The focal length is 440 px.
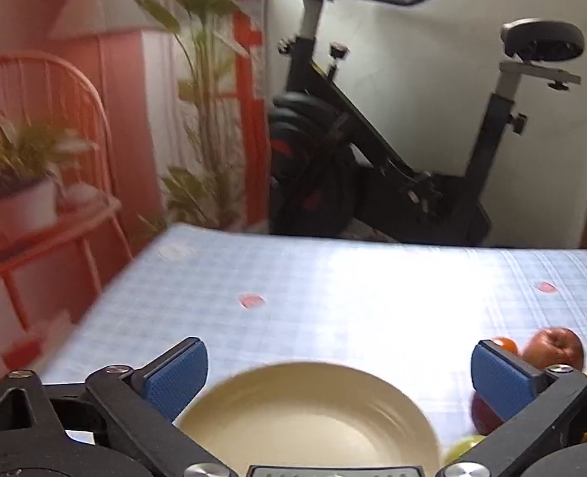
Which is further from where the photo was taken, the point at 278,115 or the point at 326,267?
the point at 278,115

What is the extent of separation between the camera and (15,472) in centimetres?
5.5

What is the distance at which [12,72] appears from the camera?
63.8 centimetres

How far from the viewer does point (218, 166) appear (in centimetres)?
112.9

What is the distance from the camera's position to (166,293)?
0.510m

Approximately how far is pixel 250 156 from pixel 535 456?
1.189 m

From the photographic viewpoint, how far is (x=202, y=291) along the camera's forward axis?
0.512 meters

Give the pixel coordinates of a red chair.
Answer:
(20, 170)

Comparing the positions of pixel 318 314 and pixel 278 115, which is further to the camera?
pixel 278 115

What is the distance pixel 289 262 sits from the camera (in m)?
0.567

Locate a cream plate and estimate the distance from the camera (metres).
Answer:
[310, 416], 0.330 metres

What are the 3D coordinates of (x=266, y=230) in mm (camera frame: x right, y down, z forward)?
(-84, -24, 1362)

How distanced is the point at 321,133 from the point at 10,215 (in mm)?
851

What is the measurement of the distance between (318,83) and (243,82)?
22.5 centimetres

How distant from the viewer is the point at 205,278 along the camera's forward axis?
1.762 ft

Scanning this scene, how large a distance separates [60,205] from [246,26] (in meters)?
0.651

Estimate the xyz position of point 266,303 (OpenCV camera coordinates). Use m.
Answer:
(-0.030, 0.071, 0.485)

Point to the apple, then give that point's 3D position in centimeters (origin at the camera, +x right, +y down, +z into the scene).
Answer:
(553,348), at (20.0, 8.6, 29.2)

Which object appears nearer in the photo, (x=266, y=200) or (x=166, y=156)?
(x=166, y=156)

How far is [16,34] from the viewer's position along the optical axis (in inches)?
24.34
